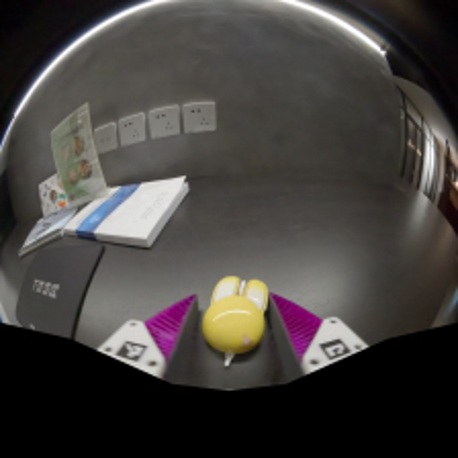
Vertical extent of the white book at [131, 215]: 3.5 cm
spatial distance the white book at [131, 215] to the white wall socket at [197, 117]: 31.6 cm
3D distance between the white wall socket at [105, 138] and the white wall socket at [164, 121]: 20.7 cm
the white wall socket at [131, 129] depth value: 40.7 cm
